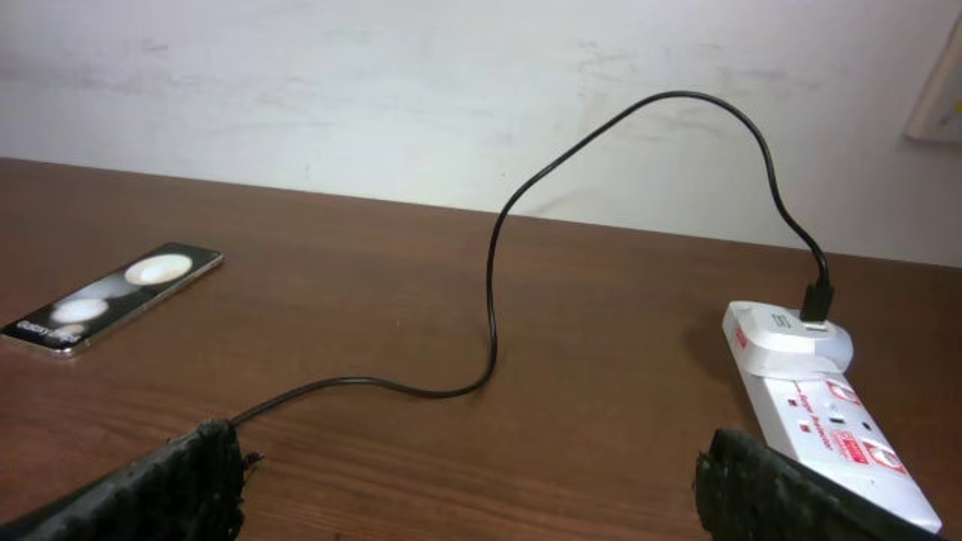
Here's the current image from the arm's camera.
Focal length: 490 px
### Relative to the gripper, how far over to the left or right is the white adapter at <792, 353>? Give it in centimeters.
Maybe 21.0 cm right.

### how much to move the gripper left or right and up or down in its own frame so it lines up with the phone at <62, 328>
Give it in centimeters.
Move 32.6 cm left and 12.8 cm down.

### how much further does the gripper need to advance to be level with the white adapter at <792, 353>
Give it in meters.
Something like 0.200 m.

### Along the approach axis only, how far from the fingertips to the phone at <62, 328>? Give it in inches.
It's 9.9 in.

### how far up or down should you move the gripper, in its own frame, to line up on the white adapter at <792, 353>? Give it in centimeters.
It's 11.5 cm down in the gripper's frame.

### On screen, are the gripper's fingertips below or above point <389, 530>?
In the picture, the gripper's fingertips are above point <389, 530>.

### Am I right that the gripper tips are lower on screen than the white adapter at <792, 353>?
Yes.

